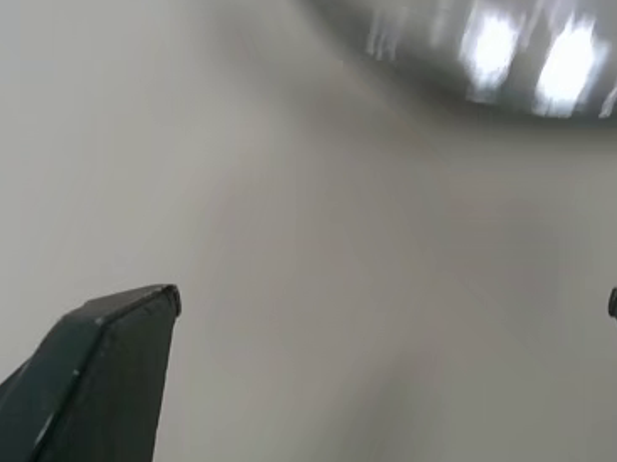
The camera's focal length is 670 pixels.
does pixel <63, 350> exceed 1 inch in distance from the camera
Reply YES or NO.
YES.
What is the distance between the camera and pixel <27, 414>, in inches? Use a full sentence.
In this image, the depth of pixel <27, 414> is roughly 2.5 inches.
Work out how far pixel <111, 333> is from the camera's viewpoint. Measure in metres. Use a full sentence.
The z-distance from the camera to pixel <111, 333> is 0.076 metres.
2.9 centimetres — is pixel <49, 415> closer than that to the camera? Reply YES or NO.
NO.
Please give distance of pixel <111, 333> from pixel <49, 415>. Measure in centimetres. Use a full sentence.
The segment joining pixel <111, 333> and pixel <49, 415> has a length of 1.4 centimetres.
